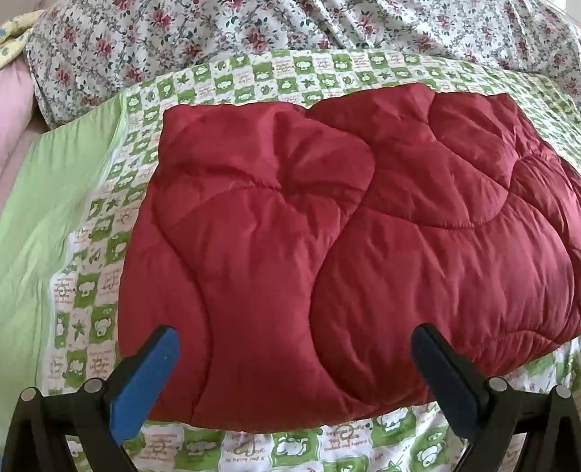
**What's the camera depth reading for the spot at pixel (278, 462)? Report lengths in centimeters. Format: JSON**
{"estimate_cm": 15.8}

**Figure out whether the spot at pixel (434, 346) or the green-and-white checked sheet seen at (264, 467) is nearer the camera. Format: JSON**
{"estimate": "spot at pixel (434, 346)"}

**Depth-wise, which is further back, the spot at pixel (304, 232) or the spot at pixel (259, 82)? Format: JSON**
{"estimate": "spot at pixel (259, 82)"}

